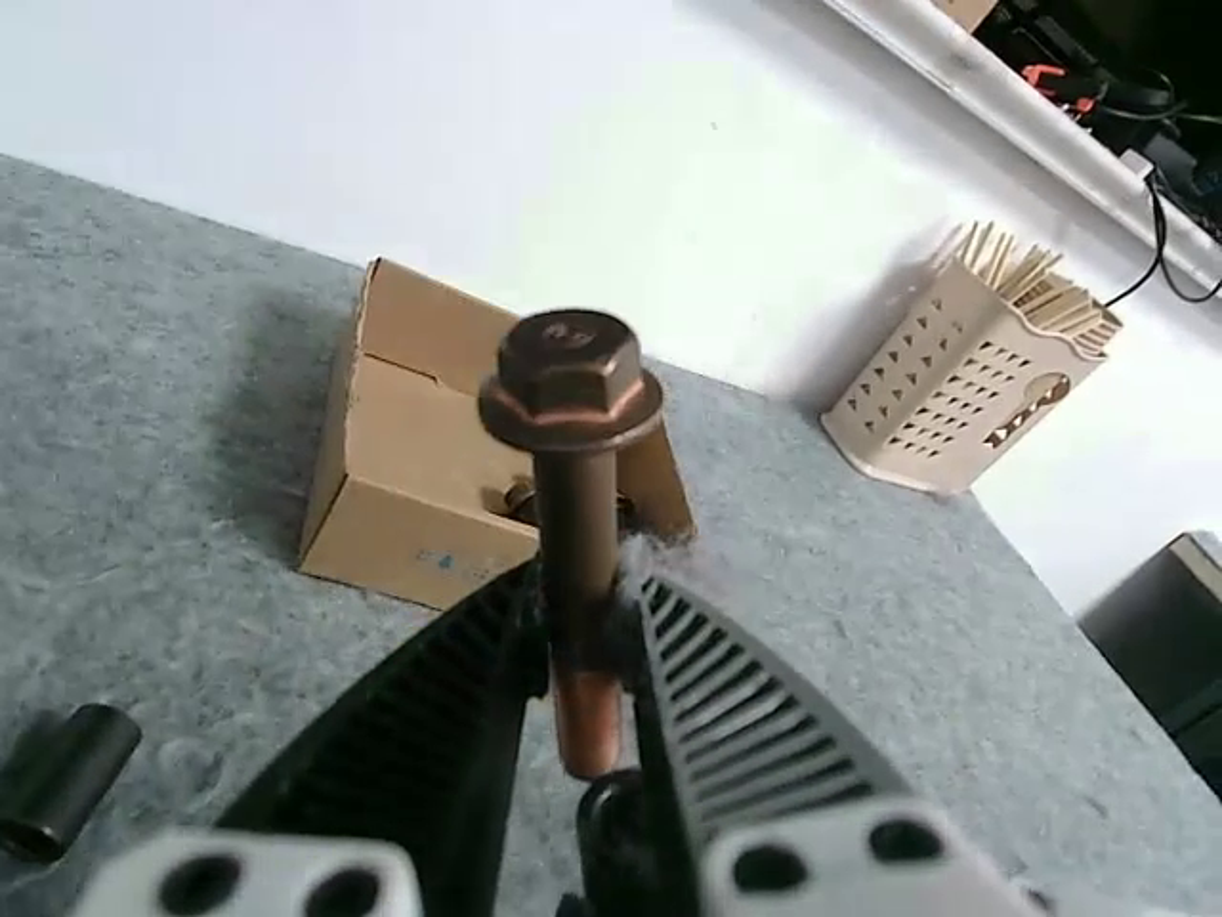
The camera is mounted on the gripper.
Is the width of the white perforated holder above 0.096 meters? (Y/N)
Y
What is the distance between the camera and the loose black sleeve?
~0.199 meters
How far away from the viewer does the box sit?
~0.299 meters
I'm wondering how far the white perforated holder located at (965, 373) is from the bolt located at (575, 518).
~0.553 meters
